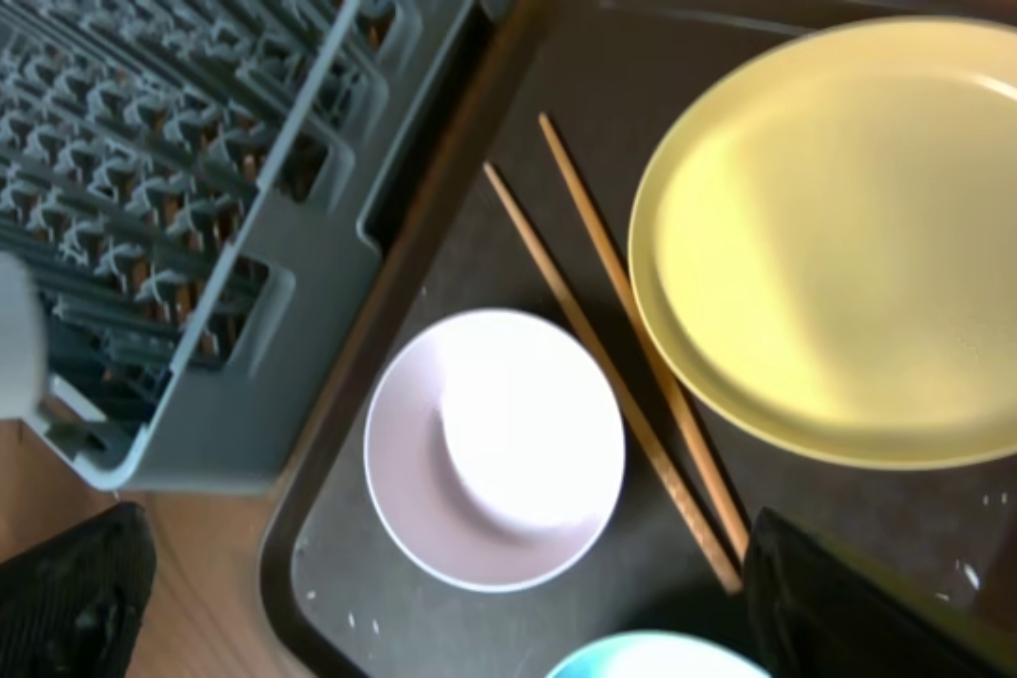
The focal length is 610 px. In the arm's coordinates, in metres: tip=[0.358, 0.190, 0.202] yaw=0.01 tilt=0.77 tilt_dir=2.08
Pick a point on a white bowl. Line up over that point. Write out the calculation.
White bowl: pixel (494, 443)
Where the gripper would land: (633, 508)
Offset right in the image ≈ -0.067 m
Offset up in the image ≈ 0.030 m
Image right, in the arm's axes = (cos(yaw), sin(yaw)) = (cos(0.01), sin(0.01)) = (1.000, 0.010)
Image up, in the arm's axes = (-sin(yaw), cos(yaw)) = (-0.010, 1.000)
Move = offset right × image right + offset up × image up = -0.067 × (1.000, 0.010) + 0.030 × (-0.010, 1.000) = (-0.067, 0.029) m
Goal = tip + move = (0.358, 0.190) + (-0.067, 0.029) = (0.291, 0.219) m
Distance to move = √((-0.067)² + 0.029²) = 0.073 m
Lined up already (within 0.02 m)? 0.073 ≥ 0.02, so no
